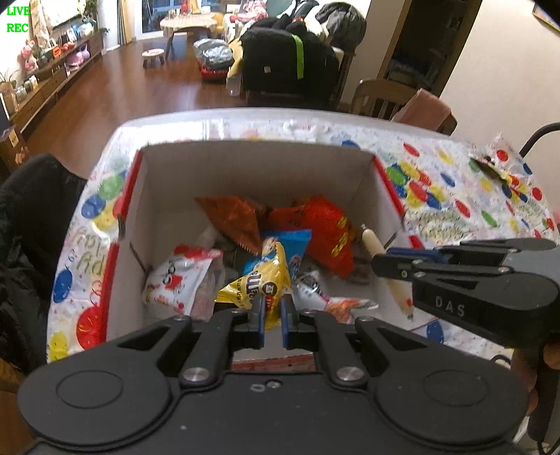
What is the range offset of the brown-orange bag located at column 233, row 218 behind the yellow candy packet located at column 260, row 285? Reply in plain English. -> From the camera, the brown-orange bag located at column 233, row 218 is more distant than the yellow candy packet located at column 260, row 285 by 108 millimetres.
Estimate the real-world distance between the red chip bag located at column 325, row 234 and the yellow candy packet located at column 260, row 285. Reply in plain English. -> The distance separating the red chip bag located at column 325, row 234 and the yellow candy packet located at column 260, row 285 is roughly 141 millimetres.
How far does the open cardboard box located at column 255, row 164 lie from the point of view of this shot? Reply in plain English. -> The photo places the open cardboard box located at column 255, row 164 at a depth of 291 millimetres.
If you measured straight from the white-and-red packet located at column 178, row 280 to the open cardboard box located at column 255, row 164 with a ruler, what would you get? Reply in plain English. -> Between the white-and-red packet located at column 178, row 280 and the open cardboard box located at column 255, row 164, the distance is 154 millimetres.
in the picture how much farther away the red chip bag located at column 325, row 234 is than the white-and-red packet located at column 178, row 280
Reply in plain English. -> Along the optical axis, the red chip bag located at column 325, row 234 is offset behind the white-and-red packet located at column 178, row 280 by 44 millimetres.
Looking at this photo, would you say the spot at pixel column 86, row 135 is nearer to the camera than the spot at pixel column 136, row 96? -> yes
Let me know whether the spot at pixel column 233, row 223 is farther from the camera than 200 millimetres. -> yes
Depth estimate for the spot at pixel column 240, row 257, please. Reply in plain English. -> Looking through the camera, the spot at pixel column 240, row 257 is about 261 millimetres away.
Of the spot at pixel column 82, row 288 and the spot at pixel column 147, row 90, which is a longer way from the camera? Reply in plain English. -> Comparing how far the spot at pixel column 82, row 288 and the spot at pixel column 147, row 90 are from the camera, the farther is the spot at pixel column 147, row 90.
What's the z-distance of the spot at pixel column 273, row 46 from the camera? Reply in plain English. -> The distance between the lens and the spot at pixel column 273, row 46 is 1399 millimetres.
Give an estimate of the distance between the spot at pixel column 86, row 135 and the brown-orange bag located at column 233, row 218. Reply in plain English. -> The spot at pixel column 86, row 135 and the brown-orange bag located at column 233, row 218 sit about 2045 millimetres from each other.
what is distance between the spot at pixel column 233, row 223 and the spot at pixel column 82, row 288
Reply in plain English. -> The actual distance between the spot at pixel column 233, row 223 and the spot at pixel column 82, row 288 is close to 202 millimetres.
